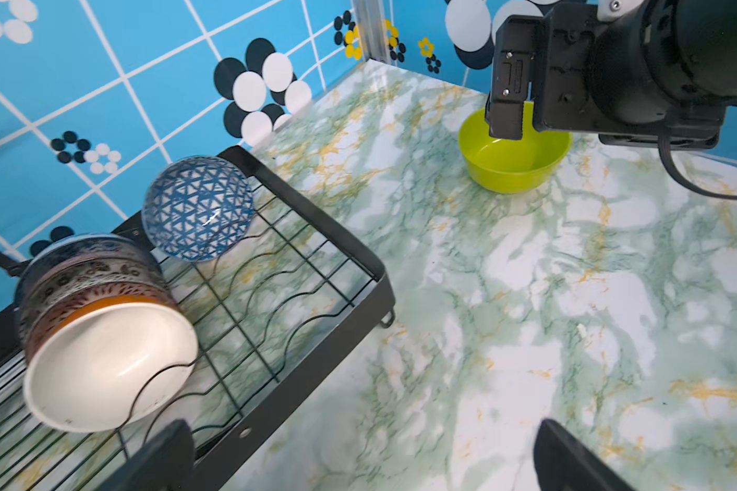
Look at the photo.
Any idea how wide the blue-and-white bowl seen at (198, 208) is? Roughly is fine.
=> about 12 centimeters
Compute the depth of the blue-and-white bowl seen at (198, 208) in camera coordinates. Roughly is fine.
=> about 40 centimeters
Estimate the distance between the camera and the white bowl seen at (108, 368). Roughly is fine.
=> about 32 centimeters
